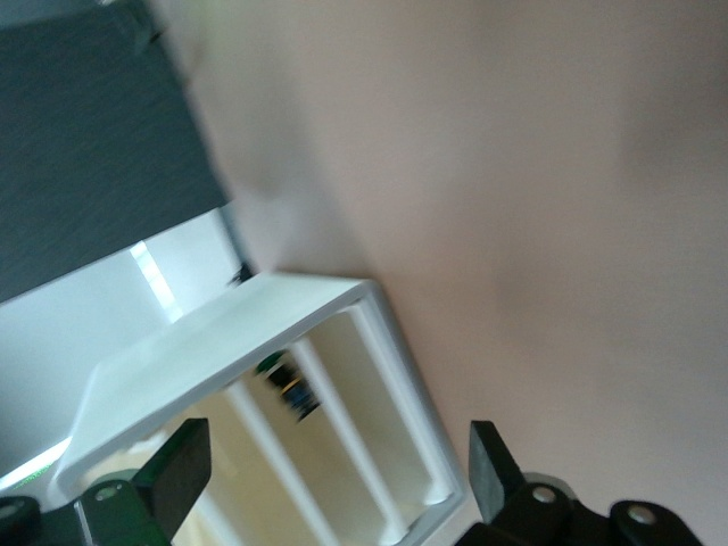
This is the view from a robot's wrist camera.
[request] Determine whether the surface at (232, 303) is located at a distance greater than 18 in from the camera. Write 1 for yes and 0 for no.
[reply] 1
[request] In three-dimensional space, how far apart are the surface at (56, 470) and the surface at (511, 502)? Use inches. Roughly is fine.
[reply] 13 in.
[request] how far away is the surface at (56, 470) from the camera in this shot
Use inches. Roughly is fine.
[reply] 12 in.
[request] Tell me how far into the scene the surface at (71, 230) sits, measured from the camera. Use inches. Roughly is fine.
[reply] 95 in.
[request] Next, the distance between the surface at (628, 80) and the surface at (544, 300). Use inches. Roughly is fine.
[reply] 5 in.
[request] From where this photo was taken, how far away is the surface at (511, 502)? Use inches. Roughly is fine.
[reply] 4 in.
